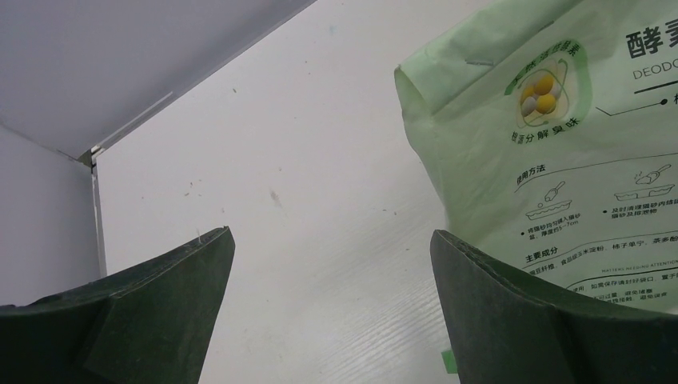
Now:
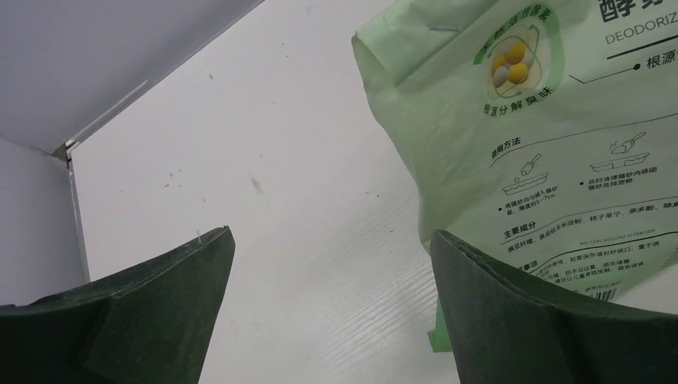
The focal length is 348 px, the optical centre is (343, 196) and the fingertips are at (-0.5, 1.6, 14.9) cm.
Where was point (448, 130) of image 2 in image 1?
[477, 156]
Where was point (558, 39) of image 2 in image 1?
[586, 73]
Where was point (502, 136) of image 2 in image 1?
[527, 163]
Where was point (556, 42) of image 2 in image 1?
[584, 76]
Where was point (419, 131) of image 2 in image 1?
[451, 157]
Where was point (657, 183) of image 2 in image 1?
out of view
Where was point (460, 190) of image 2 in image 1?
[486, 214]
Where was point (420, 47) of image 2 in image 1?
[457, 79]
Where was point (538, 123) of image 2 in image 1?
[563, 152]
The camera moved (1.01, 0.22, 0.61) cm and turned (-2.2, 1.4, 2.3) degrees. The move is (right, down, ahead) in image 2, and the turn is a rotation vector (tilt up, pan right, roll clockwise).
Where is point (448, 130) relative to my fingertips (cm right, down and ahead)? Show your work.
Match in image 1: (477, 156)
Lens distortion: small
With the camera's turn undone = (477, 156) rotated by (2.2, -1.4, -2.3) degrees = (466, 138)
Disparity in x = 466 - 448 = 18 px
Pixels from centre = 466 - 343 = 123 px
Depth = (focal length · move right - pixels from centre · move ahead) / disparity = (348 · 1.01 - 123 · 0.61) / 18 = (351.48 - 75.03) / 18 = 276.45 / 18 = 15.4 cm
Right of the camera = (x - centre x) · depth / focal length = (448 - 343) · 15.4 / 348 = 4.6 cm
Down from the camera = (y - centre y) · depth / focal length = (130 - 196) · 15.4 / 348 = -2.9 cm
Offset = (right, down, depth) - fingertips = (4.6, -2.9, 15.4) - (-0.5, 1.6, 14.9) = (5.1, -4.5, 0.5) cm
Is that point where the fingertips would close? no
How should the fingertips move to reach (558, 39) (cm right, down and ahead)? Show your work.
Match in image 1: (586, 73)
Lens distortion: small
With the camera's turn undone = (586, 73) rotated by (2.2, -1.4, -2.3) degrees = (572, 50)
Disparity in x = 572 - 558 = 14 px
Pixels from centre = 572 - 343 = 229 px
Depth = (focal length · move right - pixels from centre · move ahead) / disparity = (348 · 1.01 - 229 · 0.61) / 14 = (351.48 - 139.69) / 14 = 211.79 / 14 = 15.1 cm
Right of the camera ≈ 9.5 cm
Down from the camera ≈ -6.9 cm
Offset = (right, down, depth) - fingertips = (9.5, -6.9, 15.1) - (-0.5, 1.6, 14.9) = (10.0, -8.5, 0.2) cm
Is that point where the fingertips would close? no
